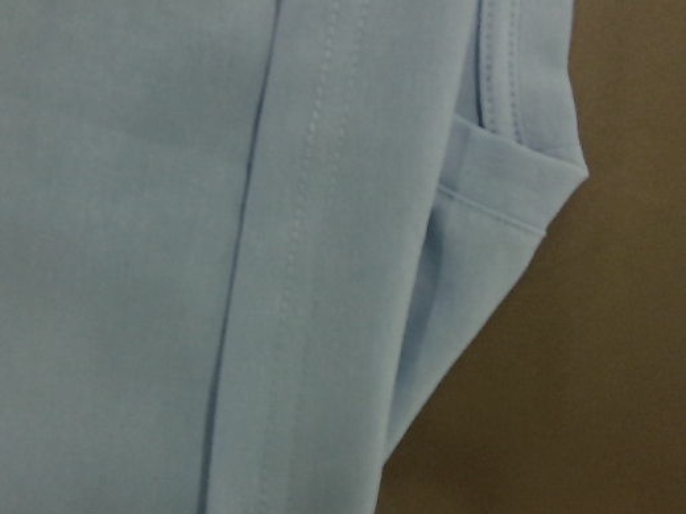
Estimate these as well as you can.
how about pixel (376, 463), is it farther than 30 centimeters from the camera nope
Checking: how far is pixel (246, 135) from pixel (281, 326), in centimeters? Between pixel (246, 135) and pixel (281, 326), the distance is 4.5 centimeters.
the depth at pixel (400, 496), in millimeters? Looking through the camera, pixel (400, 496) is about 154 millimeters away.
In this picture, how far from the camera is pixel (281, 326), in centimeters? Pixel (281, 326) has a depth from the camera of 14.3 centimeters.
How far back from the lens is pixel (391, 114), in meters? Along the camera's viewing axis, pixel (391, 114) is 0.143 meters out.
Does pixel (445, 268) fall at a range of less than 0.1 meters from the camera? nope
